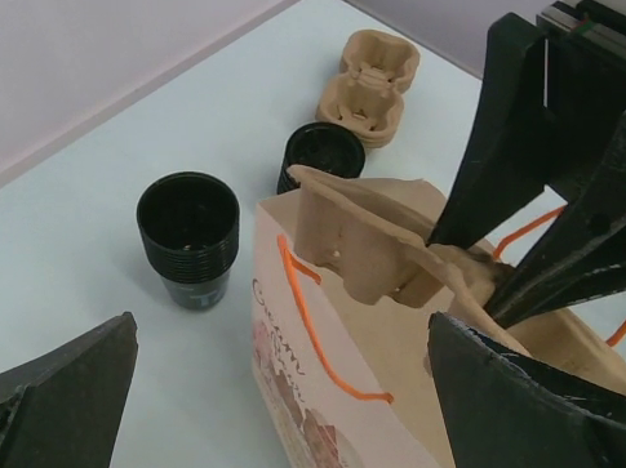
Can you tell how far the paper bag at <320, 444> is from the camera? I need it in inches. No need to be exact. Its depth is about 13 in.
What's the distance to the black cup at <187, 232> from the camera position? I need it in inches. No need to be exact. Its depth is about 20 in.
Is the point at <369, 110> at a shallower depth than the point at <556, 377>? no
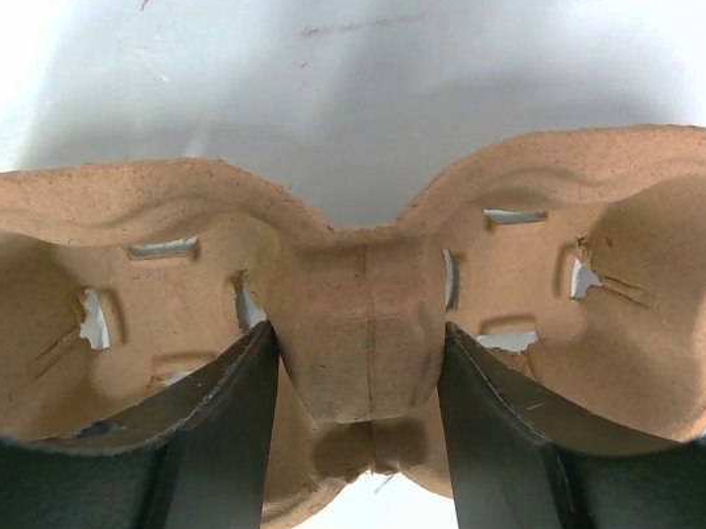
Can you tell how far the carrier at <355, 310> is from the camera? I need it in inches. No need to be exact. Its depth is about 4 in.
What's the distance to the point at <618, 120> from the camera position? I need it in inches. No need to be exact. Its depth is about 6 in.
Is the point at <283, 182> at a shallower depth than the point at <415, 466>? no
